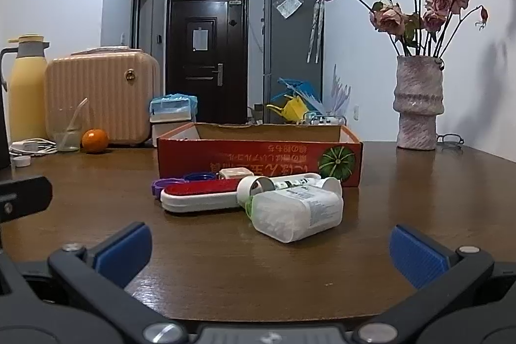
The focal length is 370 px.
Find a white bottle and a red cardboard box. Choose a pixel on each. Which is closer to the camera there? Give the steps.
White bottle: at (302, 211), depth: about 36.0 cm
Red cardboard box: at (269, 149), depth: about 56.3 cm
Comparison: 36.0 < 56.3
Answer: white bottle
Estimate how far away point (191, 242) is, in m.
0.361
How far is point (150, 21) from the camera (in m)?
4.301
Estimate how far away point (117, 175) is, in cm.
60.3
